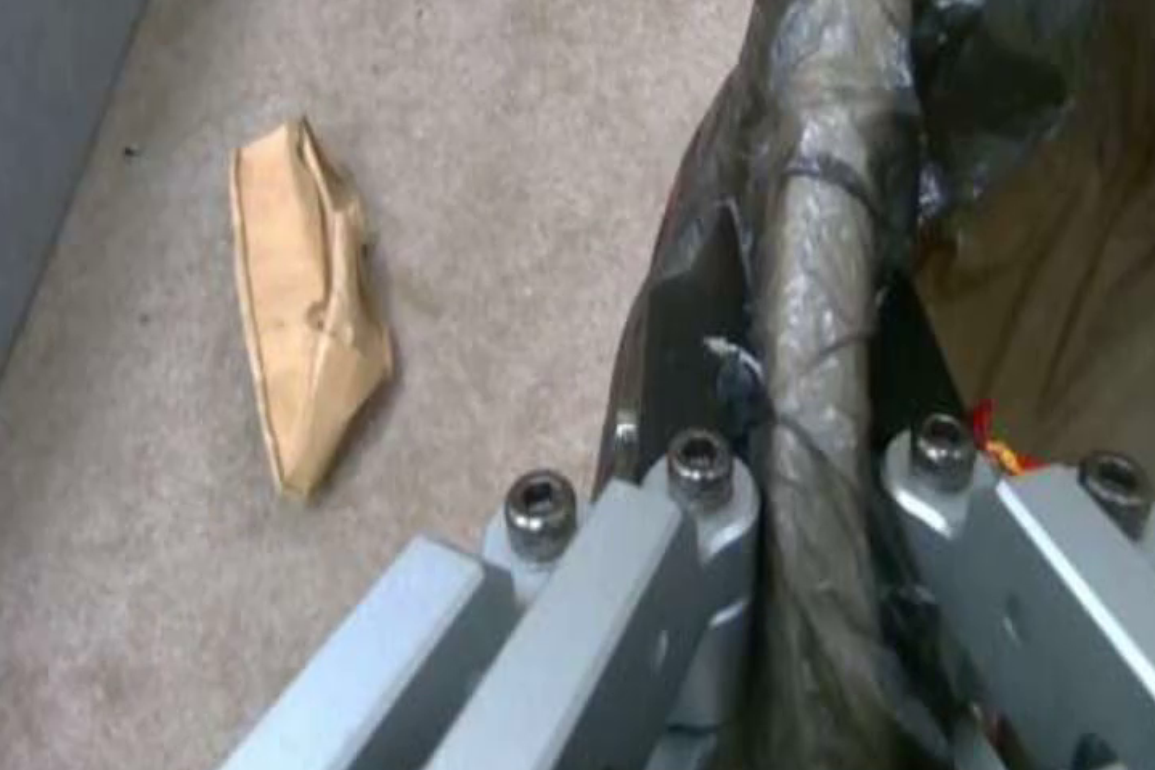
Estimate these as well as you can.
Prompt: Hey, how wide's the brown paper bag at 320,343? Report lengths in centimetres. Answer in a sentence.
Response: Edge to edge, the brown paper bag at 320,343 spans 8.4 centimetres.

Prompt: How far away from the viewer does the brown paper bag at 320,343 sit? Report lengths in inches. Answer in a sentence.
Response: Along the camera's viewing axis, the brown paper bag at 320,343 is 18.9 inches out.

